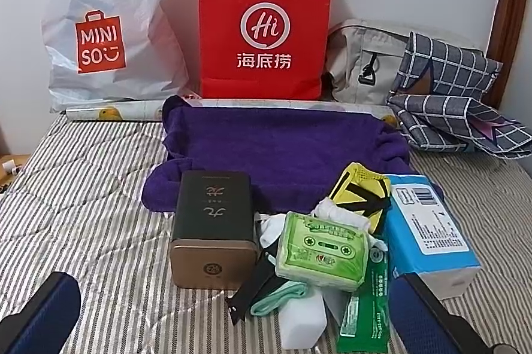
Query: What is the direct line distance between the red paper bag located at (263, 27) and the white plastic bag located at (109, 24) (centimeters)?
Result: Around 25.9 cm
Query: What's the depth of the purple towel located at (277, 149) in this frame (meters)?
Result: Around 0.565 m
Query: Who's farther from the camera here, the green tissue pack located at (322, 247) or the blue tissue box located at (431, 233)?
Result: The blue tissue box
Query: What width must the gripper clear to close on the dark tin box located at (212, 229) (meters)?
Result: Around 0.077 m
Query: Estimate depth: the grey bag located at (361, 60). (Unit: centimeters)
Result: Around 65.1 cm
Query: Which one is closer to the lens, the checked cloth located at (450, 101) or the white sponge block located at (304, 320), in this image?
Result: The white sponge block
